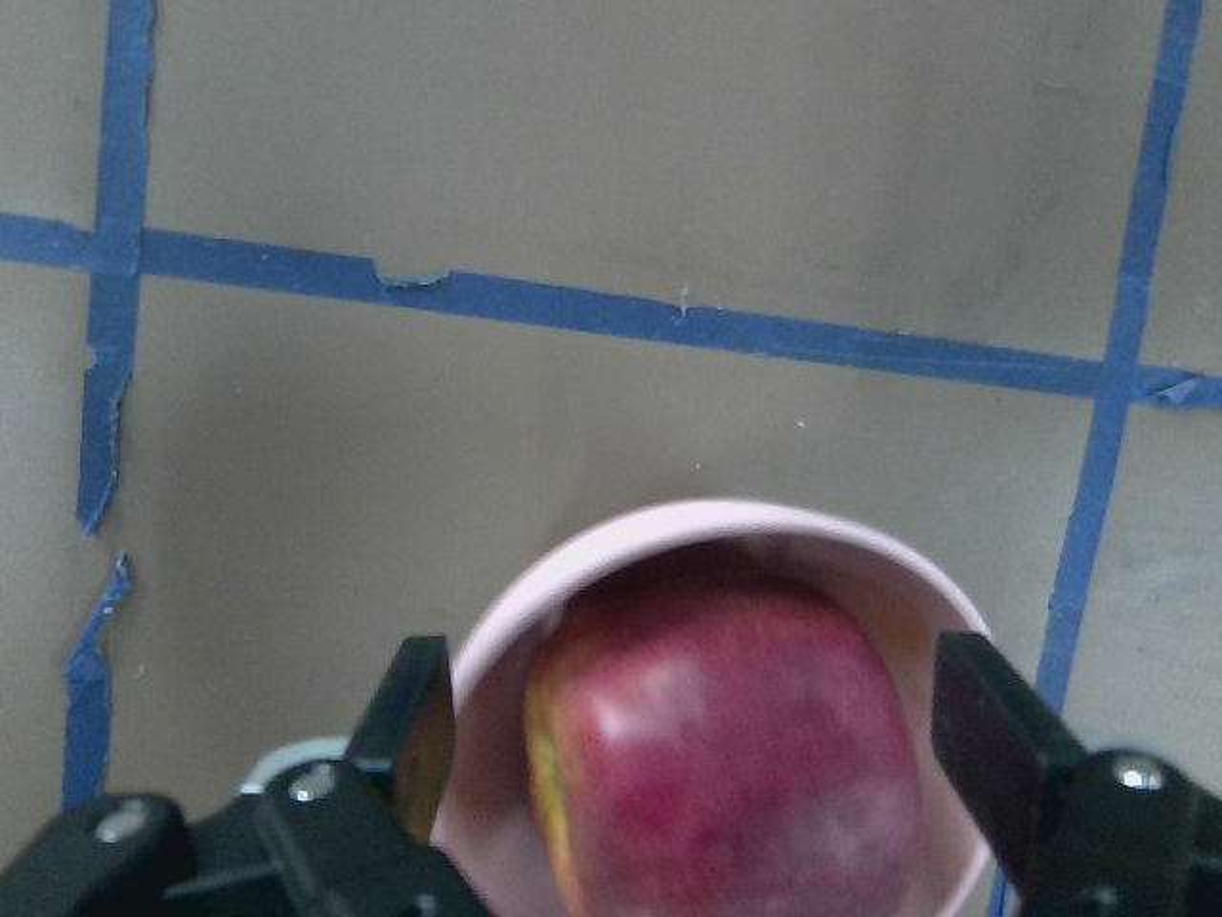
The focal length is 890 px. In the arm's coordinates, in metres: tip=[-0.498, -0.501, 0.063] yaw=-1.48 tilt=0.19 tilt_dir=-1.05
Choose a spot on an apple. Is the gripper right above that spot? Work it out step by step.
Apple: at (718, 746)
Spot straight below the gripper: (684, 661)
Offset right in the picture ≈ 0.004 m
Offset up in the picture ≈ -0.013 m
Picture right, in the arm's axes = (cos(yaw), sin(yaw)) = (cos(-1.48), sin(-1.48)) = (0.091, -0.996)
Picture up, in the arm's axes = (-sin(yaw), cos(yaw)) = (0.996, 0.091)
Move = offset right × picture right + offset up × picture up = 0.004 × (0.091, -0.996) + (-0.013) × (0.996, 0.091) = (-0.013, -0.005) m
Goal = tip + move = (-0.498, -0.501) + (-0.013, -0.005) = (-0.511, -0.506) m
Length of the move = √((-0.013)² + (-0.005)²) = 0.014 m
Lined up (within 0.02 m)? 0.014 < 0.02, so yes
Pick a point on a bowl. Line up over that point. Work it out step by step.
Bowl: at (884, 583)
Spot straight below the gripper: (684, 661)
Offset right in the picture ≈ 0.057 m
Offset up in the picture ≈ 0.001 m
Picture right, in the arm's axes = (cos(yaw), sin(yaw)) = (cos(-1.48), sin(-1.48)) = (0.091, -0.996)
Picture up, in the arm's axes = (-sin(yaw), cos(yaw)) = (0.996, 0.091)
Move = offset right × picture right + offset up × picture up = 0.057 × (0.091, -0.996) + 0.001 × (0.996, 0.091) = (0.006, -0.057) m
Goal = tip + move = (-0.498, -0.501) + (0.006, -0.057) = (-0.492, -0.558) m
Length of the move = √(0.006² + (-0.057)²) = 0.057 m
Lined up before the move (within 0.02 m)? 0.057 ≥ 0.02, so no
